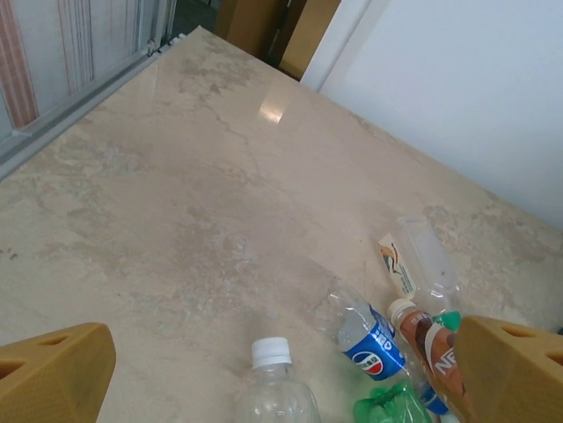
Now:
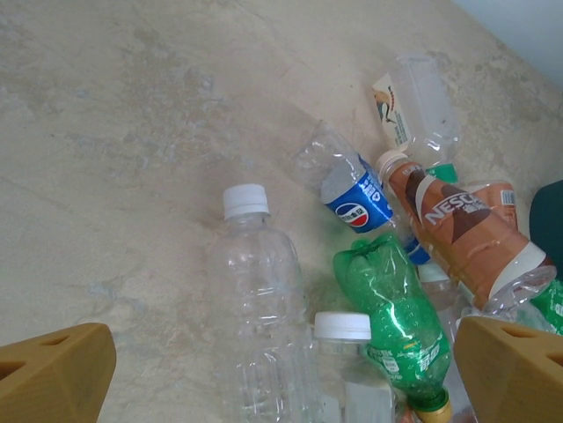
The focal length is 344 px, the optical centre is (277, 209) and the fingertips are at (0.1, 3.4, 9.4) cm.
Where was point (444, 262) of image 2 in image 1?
[459, 413]
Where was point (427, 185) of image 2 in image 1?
[434, 334]
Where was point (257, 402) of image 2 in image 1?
out of view
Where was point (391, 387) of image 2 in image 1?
out of view
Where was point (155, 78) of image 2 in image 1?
[200, 245]
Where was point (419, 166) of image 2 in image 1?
[425, 314]
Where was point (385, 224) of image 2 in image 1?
[400, 372]
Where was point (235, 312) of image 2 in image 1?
out of view
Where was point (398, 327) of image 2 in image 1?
out of view
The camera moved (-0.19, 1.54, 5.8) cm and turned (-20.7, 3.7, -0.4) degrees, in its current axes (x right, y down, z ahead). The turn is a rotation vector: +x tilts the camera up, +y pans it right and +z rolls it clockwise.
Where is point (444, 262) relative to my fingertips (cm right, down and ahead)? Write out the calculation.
In image 1: (459, 413)
Lens distortion: small
With the camera's turn undone = (459, 413) rotated by (20.7, -3.7, 0.4) degrees = (410, 267)
Parallax in x = 410 - 444 = -34 px
Pixels from centre = 410 - 277 = 133 px
Depth = (focal length × move right - pixels from centre × move ahead) / parallax = (344 × (-0.19) - 133 × 5.8) / (-34) = (-65.36 - 771.4) / (-34) = -836.76 / (-34) = 24.6 cm
Right of the camera = (x - centre x) × depth / focal length = (444 - 277) × 24.6 / 344 = 11.9 cm
Down from the camera = (y - centre y) × depth / focal length = (262 - 209) × 24.6 / 344 = 3.8 cm
From the fingertips = (right, down, depth) - fingertips = (11.9, 3.8, 24.6) - (0.1, 3.4, 9.4) = (11.8, 0.4, 15.2) cm
Between the fingers? no
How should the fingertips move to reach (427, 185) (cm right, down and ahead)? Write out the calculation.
In image 1: (434, 334)
Lens distortion: small
With the camera's turn undone = (434, 334) rotated by (20.7, -3.7, 0.4) degrees = (399, 204)
Parallax in x = 399 - 427 = -28 px
Pixels from centre = 399 - 277 = 122 px
Depth = (focal length × move right - pixels from centre × move ahead) / parallax = (344 × (-0.19) - 122 × 5.8) / (-28) = (-65.36 - 707.6) / (-28) = -772.96 / (-28) = 27.6 cm
Right of the camera = (x - centre x) × depth / focal length = (427 - 277) × 27.6 / 344 = 12.0 cm
Down from the camera = (y - centre y) × depth / focal length = (185 - 209) × 27.6 / 344 = -1.9 cm
From the fingertips = (right, down, depth) - fingertips = (12.0, -1.9, 27.6) - (0.1, 3.4, 9.4) = (11.9, -5.3, 18.2) cm
Between the fingers? no
